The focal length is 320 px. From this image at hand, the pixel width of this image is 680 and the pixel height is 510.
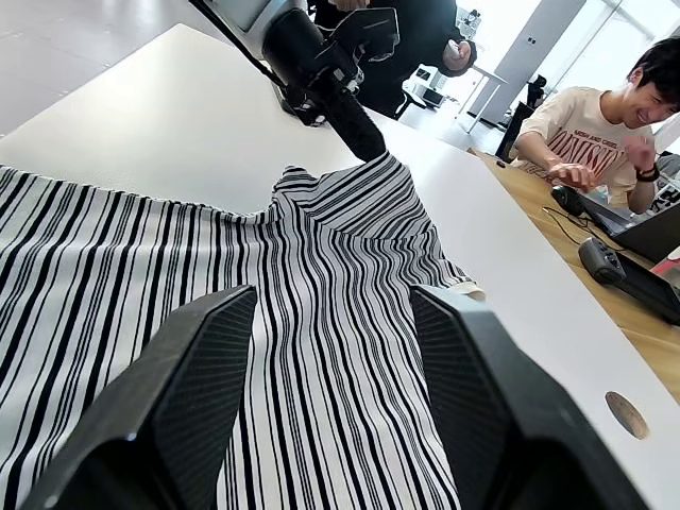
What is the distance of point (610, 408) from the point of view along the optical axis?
0.309 meters

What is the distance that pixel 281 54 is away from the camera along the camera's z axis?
261mm

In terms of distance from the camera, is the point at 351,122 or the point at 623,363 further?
the point at 623,363

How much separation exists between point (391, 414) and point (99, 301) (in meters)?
0.186

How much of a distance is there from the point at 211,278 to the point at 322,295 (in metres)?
0.081

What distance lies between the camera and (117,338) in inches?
6.81

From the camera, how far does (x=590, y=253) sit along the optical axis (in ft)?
1.813

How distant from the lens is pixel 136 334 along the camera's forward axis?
0.177m

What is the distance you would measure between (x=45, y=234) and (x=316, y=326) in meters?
0.180

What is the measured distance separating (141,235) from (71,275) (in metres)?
0.050

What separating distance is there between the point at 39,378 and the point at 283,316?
0.415 feet

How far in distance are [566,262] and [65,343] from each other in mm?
642

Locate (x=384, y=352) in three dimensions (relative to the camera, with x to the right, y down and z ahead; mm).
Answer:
(35, 58, 241)

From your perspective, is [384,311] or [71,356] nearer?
[71,356]

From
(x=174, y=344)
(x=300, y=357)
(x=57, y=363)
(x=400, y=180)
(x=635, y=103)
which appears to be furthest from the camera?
(x=635, y=103)

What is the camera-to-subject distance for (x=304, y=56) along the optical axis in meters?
0.256

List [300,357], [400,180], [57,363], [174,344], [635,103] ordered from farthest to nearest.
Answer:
[635,103]
[400,180]
[300,357]
[57,363]
[174,344]

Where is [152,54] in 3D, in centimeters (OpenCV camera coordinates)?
(-26.3, -31.2, 45.6)

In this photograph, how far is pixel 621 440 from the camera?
28.3 cm

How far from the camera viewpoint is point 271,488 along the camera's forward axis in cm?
15.4

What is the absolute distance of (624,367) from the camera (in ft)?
1.211

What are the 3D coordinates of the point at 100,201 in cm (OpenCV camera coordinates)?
(-16.9, -5.2, 23.0)

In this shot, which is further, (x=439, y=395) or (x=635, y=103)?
(x=635, y=103)
